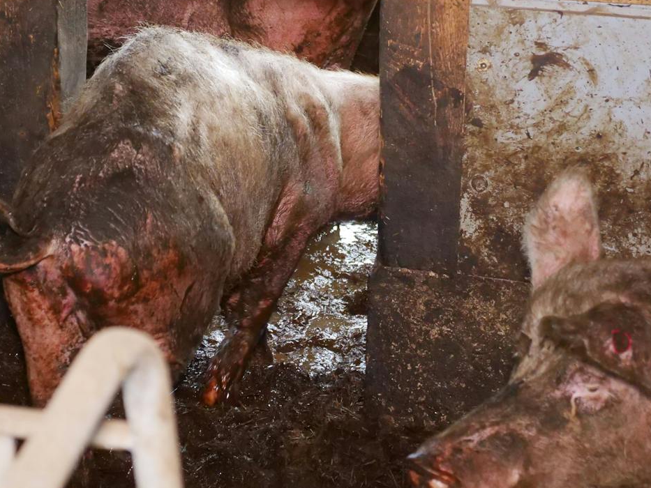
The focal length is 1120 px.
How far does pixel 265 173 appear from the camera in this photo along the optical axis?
4.52 m

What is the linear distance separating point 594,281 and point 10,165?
245 centimetres

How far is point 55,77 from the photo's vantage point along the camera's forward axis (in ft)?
13.9

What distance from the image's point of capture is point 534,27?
3.84 metres

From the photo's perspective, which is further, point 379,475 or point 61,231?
point 379,475

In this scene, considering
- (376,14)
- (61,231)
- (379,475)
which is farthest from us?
(376,14)

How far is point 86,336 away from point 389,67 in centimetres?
144

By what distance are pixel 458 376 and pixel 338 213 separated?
1360 millimetres

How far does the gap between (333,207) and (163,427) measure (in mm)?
4064

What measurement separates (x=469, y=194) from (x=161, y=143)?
118 centimetres

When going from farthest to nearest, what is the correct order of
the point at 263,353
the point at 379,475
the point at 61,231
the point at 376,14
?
the point at 376,14 > the point at 263,353 > the point at 379,475 > the point at 61,231

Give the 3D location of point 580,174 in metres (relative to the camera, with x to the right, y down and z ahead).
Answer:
(0.69, -0.19, 3.10)

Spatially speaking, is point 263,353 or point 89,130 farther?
point 263,353

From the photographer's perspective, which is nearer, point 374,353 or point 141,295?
point 141,295

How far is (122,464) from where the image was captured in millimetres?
4107

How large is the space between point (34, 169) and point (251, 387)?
1.56 metres

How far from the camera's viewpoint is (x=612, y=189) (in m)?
4.01

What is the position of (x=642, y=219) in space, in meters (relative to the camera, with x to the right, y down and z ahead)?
(1.11, -0.08, 4.01)

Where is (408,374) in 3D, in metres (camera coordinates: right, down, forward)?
(0.33, 0.52, 4.47)

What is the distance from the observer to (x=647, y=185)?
3.97 meters

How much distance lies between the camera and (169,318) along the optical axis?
3603 mm

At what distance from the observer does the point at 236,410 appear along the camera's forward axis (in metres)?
4.49

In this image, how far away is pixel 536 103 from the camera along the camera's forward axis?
396 cm
